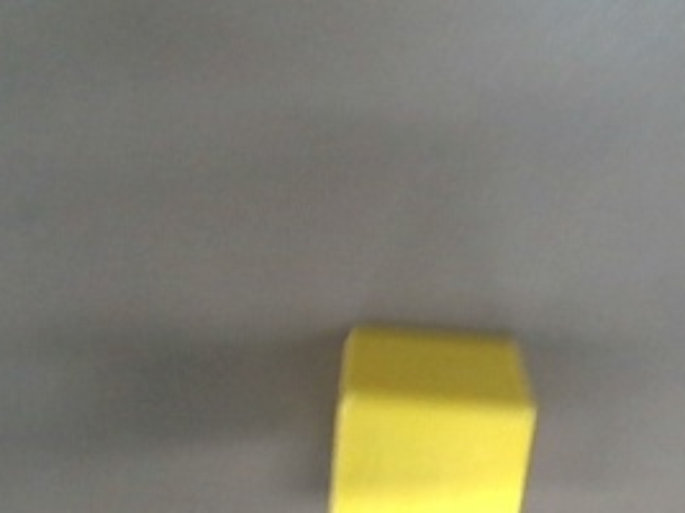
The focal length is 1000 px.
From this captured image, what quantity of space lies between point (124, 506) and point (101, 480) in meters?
0.011

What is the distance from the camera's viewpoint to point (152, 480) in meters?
0.310

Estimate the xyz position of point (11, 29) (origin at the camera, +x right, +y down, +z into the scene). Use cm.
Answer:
(-8.5, -5.9, 27.3)

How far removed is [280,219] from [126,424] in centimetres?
8.0

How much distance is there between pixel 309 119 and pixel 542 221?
7.1 centimetres

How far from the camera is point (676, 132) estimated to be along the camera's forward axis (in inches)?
10.56

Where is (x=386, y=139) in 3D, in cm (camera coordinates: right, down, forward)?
(1.3, -3.2, 27.5)

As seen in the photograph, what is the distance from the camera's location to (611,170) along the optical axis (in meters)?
0.273

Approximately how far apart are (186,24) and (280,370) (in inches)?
3.96

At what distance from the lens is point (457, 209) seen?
0.279 metres

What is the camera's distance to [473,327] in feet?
0.949

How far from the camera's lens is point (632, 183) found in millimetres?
273

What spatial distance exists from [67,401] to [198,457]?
0.042 m

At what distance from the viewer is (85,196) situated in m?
0.285

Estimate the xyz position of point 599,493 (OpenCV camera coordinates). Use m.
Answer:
(0.081, 0.075, 0.302)

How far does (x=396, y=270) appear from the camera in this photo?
0.286 metres

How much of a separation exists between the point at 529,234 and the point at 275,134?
0.249ft

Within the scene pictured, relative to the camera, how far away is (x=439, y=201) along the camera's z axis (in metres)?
0.279
